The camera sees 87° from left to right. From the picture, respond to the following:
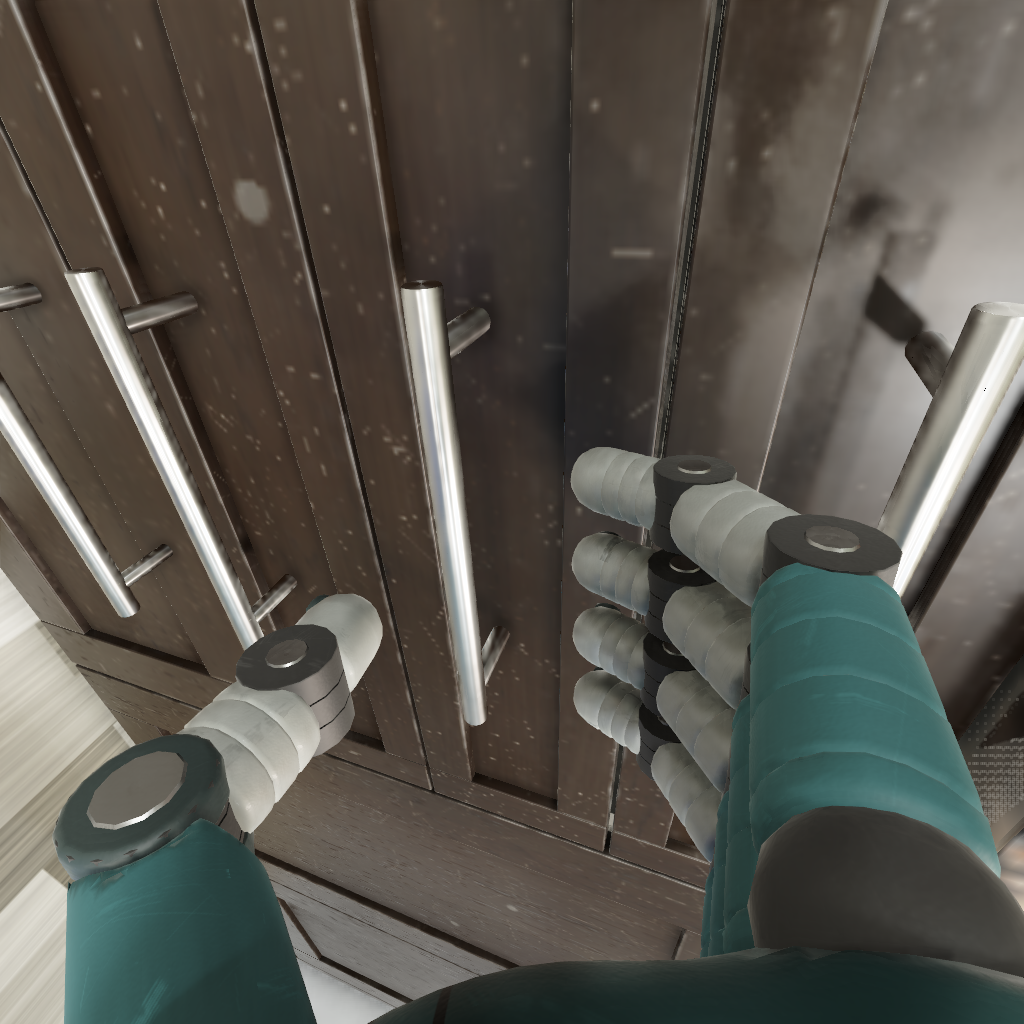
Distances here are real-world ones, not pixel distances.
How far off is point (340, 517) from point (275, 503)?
5.1cm

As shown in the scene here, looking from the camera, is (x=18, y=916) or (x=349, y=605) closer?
(x=349, y=605)

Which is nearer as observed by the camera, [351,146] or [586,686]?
[586,686]

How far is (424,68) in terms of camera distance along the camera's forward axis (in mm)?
162

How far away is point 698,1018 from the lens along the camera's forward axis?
3.0 cm

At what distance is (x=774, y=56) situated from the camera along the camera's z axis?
0.423ft

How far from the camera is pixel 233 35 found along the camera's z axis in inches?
6.59

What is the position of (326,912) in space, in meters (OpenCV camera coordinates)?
(-0.259, 0.559, 0.750)

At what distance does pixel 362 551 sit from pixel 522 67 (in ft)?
0.704

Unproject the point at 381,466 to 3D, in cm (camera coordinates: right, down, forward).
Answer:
(-6.0, -2.1, 24.7)

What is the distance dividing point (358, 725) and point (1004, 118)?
45.4cm

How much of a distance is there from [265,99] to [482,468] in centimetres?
14.7

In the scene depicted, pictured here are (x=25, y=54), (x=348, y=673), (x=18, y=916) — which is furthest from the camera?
(x=18, y=916)

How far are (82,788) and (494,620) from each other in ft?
0.706

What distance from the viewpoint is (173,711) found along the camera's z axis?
1.696ft

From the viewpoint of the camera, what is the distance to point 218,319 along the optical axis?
0.794 ft

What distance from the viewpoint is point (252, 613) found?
29.0 cm

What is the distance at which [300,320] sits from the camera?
0.714 ft

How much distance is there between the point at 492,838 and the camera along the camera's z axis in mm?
428

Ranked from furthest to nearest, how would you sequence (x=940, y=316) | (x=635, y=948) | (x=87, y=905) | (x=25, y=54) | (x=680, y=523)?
(x=635, y=948) → (x=25, y=54) → (x=940, y=316) → (x=680, y=523) → (x=87, y=905)

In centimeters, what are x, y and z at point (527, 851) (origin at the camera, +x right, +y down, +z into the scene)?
(1.2, 26.5, 41.9)

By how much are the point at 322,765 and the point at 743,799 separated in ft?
1.554

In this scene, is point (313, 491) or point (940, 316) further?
point (313, 491)
